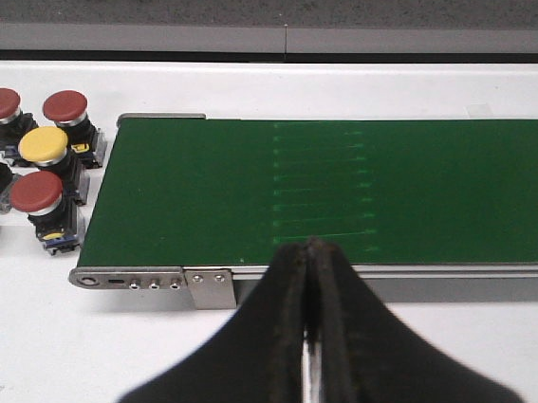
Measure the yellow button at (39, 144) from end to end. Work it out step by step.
Actual span ≈ 3.8 cm
Endpoints: (19, 144), (66, 144)
Span in pixels = 66 - 19 = 47 px
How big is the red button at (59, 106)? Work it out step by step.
Actual span ≈ 3.7 cm
Endpoints: (43, 106), (86, 106)
Span in pixels = 86 - 43 = 43 px
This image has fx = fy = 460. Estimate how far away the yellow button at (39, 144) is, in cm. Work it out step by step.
Depth = focal length × actual span / span in pixels = 460 × 3.8 / 47 = 37.2 cm
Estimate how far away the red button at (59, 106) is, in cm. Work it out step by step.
Depth = focal length × actual span / span in pixels = 460 × 3.7 / 43 = 39.6 cm
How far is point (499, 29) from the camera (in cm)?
55.3
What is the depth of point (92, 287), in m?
0.340
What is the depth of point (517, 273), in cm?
35.0
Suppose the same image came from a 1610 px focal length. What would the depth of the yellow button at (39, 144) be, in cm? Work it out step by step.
Depth = focal length × actual span / span in pixels = 1610 × 3.8 / 47 = 130.2 cm
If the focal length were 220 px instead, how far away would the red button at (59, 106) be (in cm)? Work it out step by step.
Depth = focal length × actual span / span in pixels = 220 × 3.7 / 43 = 18.9 cm
